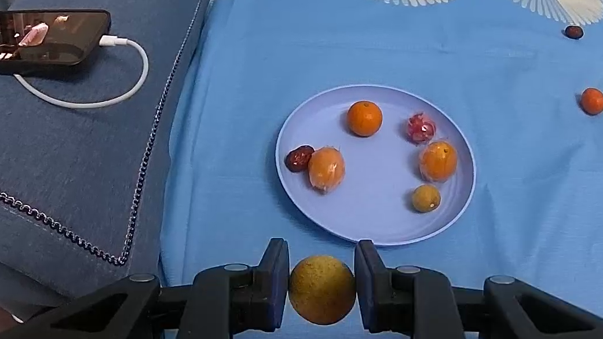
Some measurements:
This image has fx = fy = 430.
[request] Were the photo printed and hung upside down on a wall, which of the dark red date or the round yellow-brown fruit located at (322,290) would be seen nearer the ceiling?
[reply] the round yellow-brown fruit
[request] Which side edge of the image is the small yellow-brown fruit located at (427,199) close to, right or left?
[reply] right
[request] If a line-scan sensor read this frame column by column starting from the left edge, which would it capture first, the small yellow-brown fruit located at (427,199) or the round yellow-brown fruit located at (322,290)?
[reply] the round yellow-brown fruit
